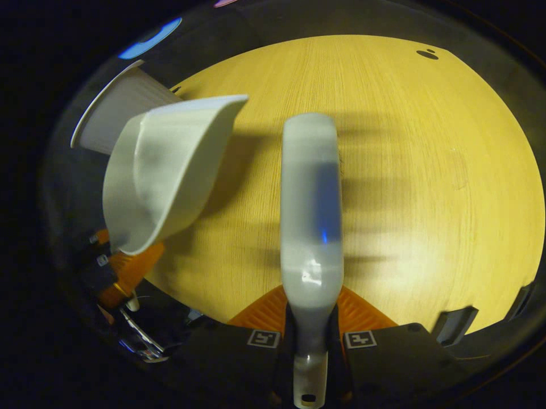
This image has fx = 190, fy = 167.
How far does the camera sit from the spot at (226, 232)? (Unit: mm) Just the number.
231
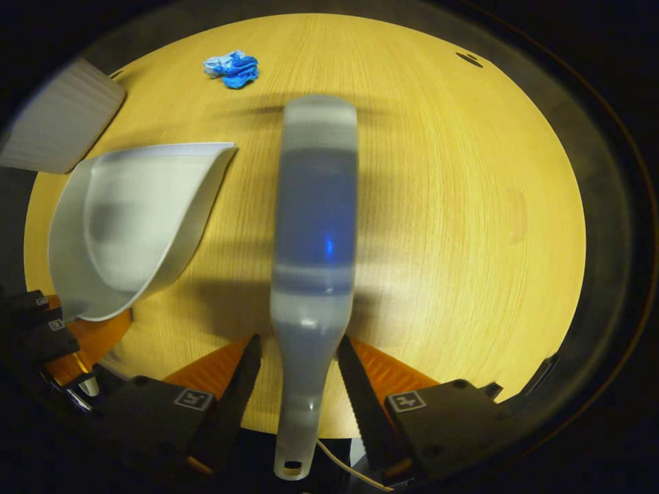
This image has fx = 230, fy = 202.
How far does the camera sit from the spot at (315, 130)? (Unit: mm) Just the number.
79
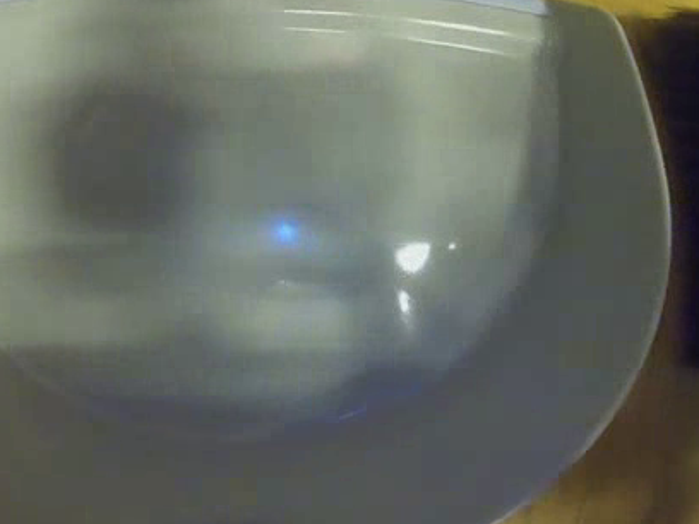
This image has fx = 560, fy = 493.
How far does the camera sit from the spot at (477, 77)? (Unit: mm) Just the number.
157
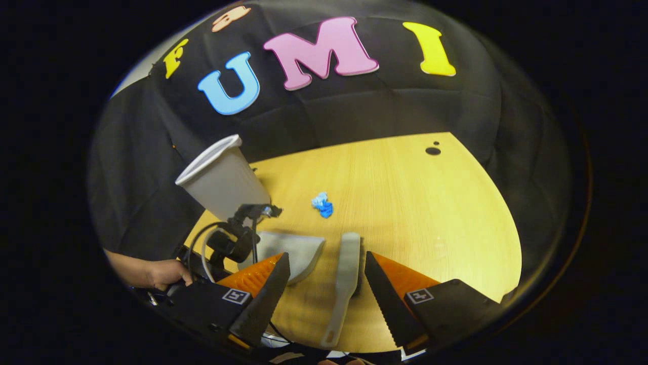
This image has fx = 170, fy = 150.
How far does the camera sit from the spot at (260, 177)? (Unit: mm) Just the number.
671
